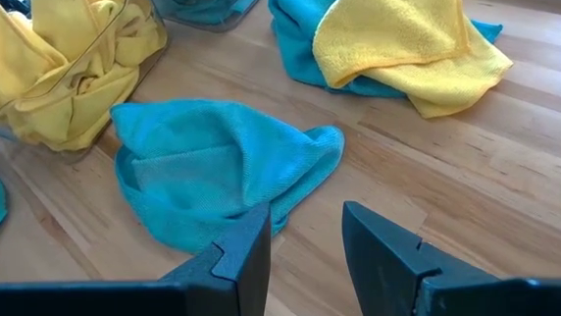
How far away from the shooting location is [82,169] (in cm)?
38.2

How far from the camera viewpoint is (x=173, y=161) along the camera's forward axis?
1.050 feet

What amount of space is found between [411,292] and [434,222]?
8.63 inches

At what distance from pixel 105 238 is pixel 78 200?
0.227 feet

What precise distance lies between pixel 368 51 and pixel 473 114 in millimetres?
113

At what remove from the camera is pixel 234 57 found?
41.1cm

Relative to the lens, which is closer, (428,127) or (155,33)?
(428,127)

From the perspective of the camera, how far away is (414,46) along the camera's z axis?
297mm

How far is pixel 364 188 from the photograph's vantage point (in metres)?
0.283

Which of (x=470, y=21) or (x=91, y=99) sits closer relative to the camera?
(x=470, y=21)

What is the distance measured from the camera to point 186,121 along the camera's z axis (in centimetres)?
33.5

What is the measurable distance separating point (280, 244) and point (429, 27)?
24.2cm

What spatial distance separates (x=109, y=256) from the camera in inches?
12.37

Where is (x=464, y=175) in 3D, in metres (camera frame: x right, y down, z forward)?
(0.155, 0.015, 0.267)

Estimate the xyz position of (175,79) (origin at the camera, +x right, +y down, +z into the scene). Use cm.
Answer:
(-14.0, -10.3, 42.1)

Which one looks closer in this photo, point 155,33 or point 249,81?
point 249,81

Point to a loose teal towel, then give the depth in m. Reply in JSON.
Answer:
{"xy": [210, 170], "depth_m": 0.311}

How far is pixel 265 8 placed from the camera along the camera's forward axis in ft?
1.463
